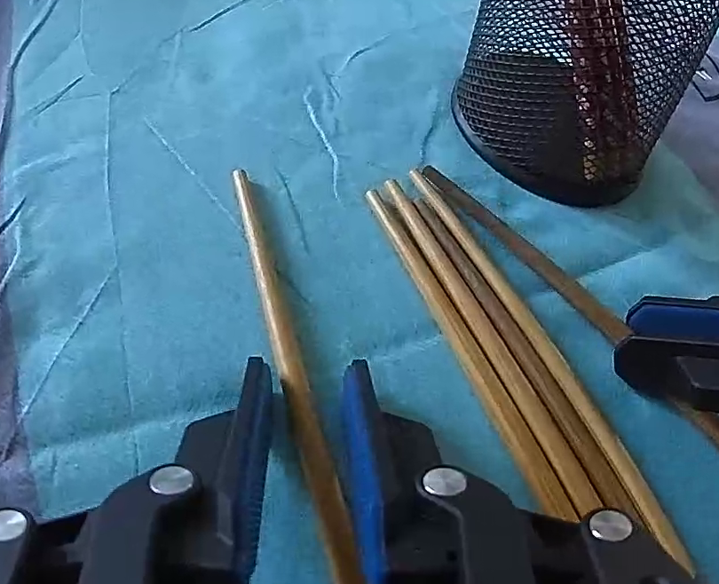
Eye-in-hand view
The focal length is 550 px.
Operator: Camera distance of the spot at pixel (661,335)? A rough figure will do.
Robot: 0.13 m
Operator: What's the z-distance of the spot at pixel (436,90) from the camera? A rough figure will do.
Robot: 0.20 m
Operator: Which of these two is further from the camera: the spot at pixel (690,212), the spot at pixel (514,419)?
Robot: the spot at pixel (690,212)
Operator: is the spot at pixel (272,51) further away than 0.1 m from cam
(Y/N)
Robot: Y
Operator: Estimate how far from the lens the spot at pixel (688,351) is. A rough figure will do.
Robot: 0.12 m
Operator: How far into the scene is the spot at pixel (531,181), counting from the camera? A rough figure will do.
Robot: 0.18 m
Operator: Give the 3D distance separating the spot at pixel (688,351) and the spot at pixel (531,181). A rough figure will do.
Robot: 0.08 m
